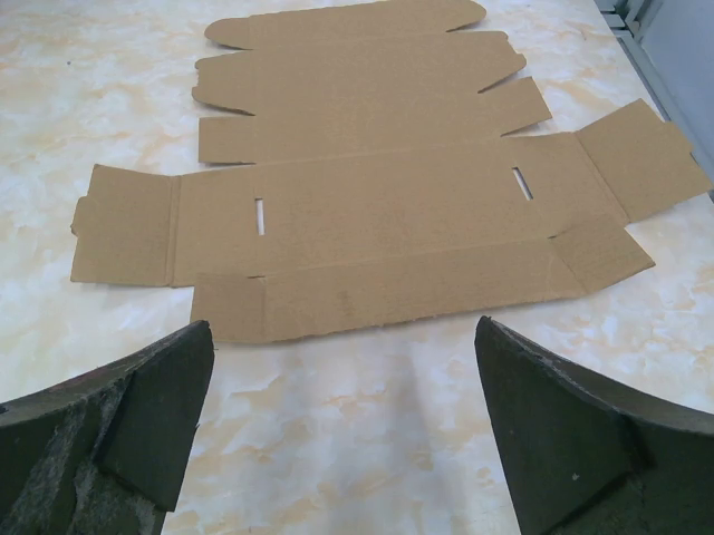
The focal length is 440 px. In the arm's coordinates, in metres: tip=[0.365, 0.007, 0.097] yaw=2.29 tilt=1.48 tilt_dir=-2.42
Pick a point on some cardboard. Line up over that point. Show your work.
Cardboard: at (395, 17)
Where the gripper would land: (349, 406)
Gap right in the image ~ 0.040 m
Gap up in the image ~ 0.358 m
Image right, in the arm's axes = (cos(yaw), sin(yaw)) = (cos(2.29), sin(2.29)) = (-0.659, 0.752)
Image up, in the arm's axes = (-sin(yaw), cos(yaw)) = (-0.752, -0.659)
Move = gap right * image right + gap up * image up = 0.040 * (-0.659, 0.752) + 0.358 * (-0.752, -0.659) = (-0.296, -0.206) m
Goal = tip + move = (0.365, 0.007) + (-0.296, -0.206) = (0.069, -0.199) m
Length of the move = sqrt((-0.296)**2 + (-0.206)**2) = 0.361 m
Lined up before moving (within 0.02 m)? 0.361 >= 0.02, so no
